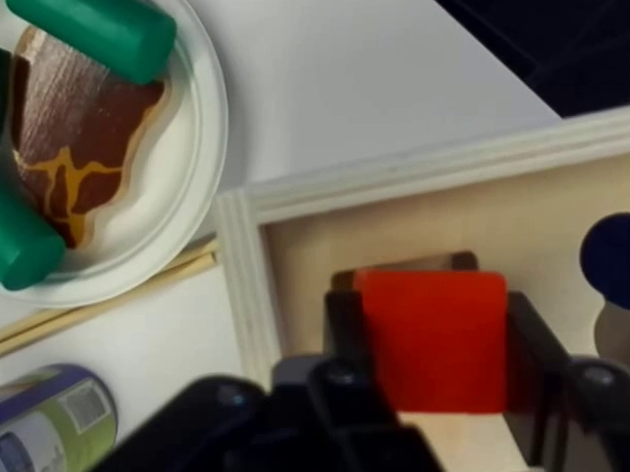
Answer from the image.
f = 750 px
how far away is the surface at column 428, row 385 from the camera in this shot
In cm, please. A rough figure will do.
16
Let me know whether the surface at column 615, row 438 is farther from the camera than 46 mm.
Yes
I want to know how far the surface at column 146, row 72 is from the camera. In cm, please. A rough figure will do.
29
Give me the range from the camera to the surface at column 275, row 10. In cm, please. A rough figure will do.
31
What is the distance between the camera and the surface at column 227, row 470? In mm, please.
111
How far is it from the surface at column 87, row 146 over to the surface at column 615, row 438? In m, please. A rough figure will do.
0.25
